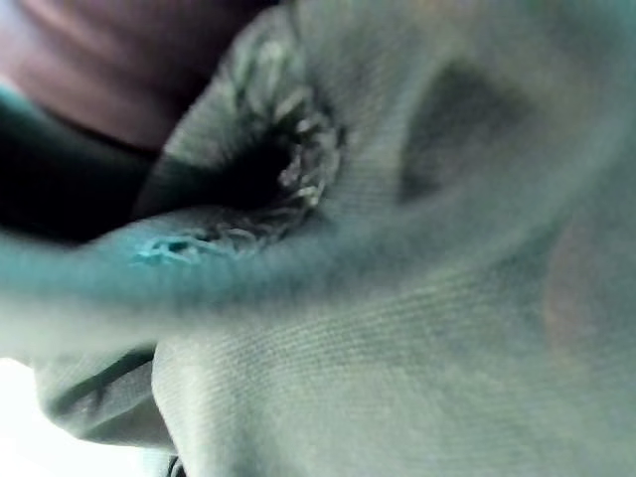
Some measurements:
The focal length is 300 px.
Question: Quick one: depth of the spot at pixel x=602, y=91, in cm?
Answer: 4.6 cm

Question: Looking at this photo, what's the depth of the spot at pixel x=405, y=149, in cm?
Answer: 5.4 cm

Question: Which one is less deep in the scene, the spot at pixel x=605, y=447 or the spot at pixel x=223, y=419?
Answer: The spot at pixel x=605, y=447

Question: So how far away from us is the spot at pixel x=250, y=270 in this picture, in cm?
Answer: 5.4 cm

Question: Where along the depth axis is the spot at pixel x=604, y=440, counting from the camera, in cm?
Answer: 4.3 cm

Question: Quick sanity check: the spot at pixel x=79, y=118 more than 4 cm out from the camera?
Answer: Yes

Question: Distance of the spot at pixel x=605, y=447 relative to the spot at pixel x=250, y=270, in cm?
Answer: 6.0 cm

